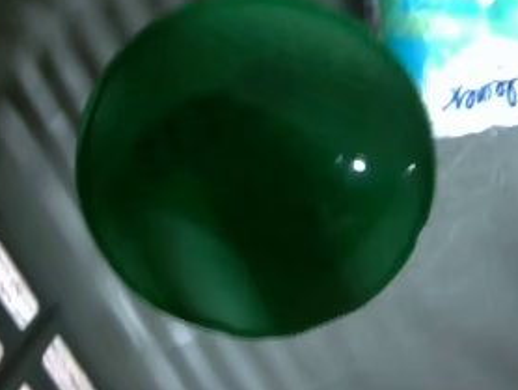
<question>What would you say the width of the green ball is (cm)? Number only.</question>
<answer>6</answer>
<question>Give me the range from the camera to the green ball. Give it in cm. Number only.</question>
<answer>11</answer>
